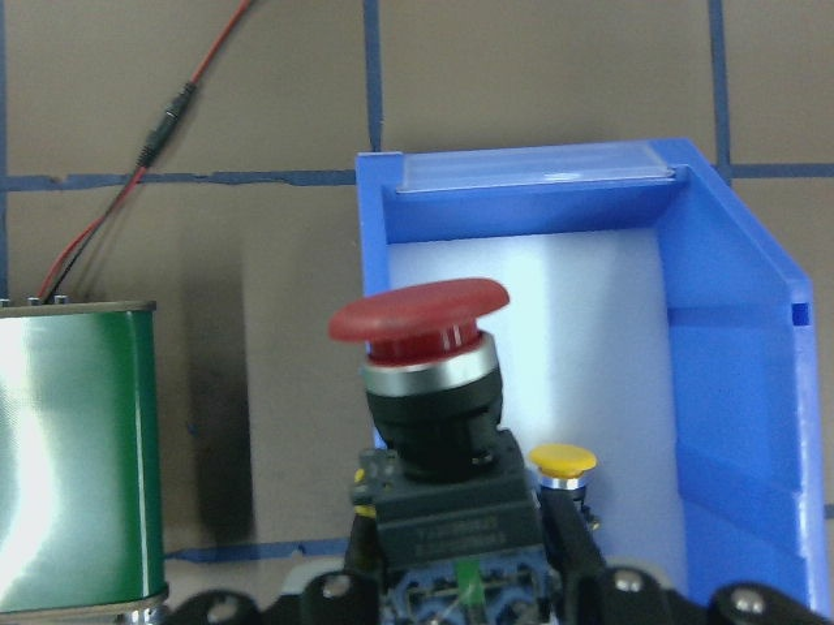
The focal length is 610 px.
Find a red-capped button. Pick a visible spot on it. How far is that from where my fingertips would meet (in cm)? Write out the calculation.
Where the fingertips would meet: pixel (464, 530), depth ~ 16.0 cm
Red-capped button: pixel (424, 322), depth ~ 13.1 cm
Ahead = object depth - fingertip depth = 13.1 - 16.0 = -2.9 cm
Right of the fingertips ~ -1.1 cm
Down from the fingertips ~ -5.6 cm
Straight-line distance = sqrt(ahead**2 + right**2 + down**2) = sqrt((-2.9)**2 + (-1.1)**2 + (-5.6)**2) = 6.4 cm
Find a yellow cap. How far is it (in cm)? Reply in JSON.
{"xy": [560, 461], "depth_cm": 34.3}
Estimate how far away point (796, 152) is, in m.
0.42
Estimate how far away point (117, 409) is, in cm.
31.6
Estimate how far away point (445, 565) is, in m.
0.13
